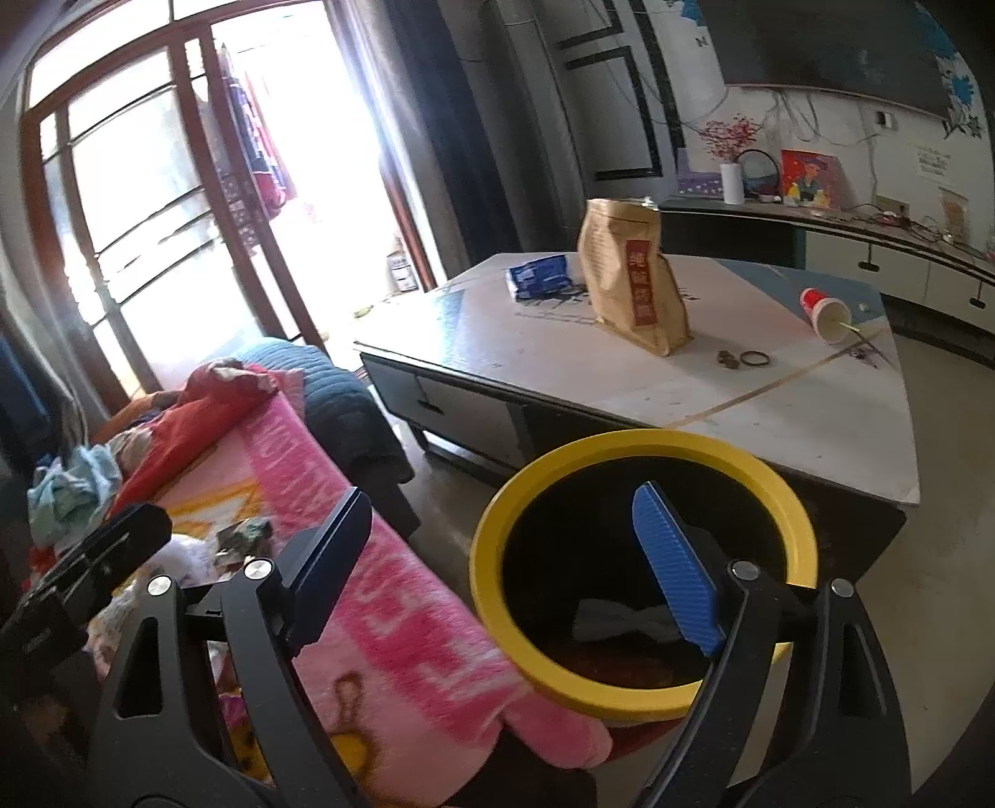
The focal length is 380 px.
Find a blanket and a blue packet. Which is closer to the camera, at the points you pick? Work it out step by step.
Blanket: at (398, 622), depth: about 20.8 cm
Blue packet: at (538, 277), depth: about 93.3 cm
Depths: 20.8 < 93.3
Answer: blanket
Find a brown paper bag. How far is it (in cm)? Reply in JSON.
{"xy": [635, 280], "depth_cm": 54.6}
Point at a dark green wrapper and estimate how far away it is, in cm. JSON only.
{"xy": [246, 535], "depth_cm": 26.7}
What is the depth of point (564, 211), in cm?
194.3
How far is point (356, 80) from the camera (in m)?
1.343
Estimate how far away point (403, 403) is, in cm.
105.5
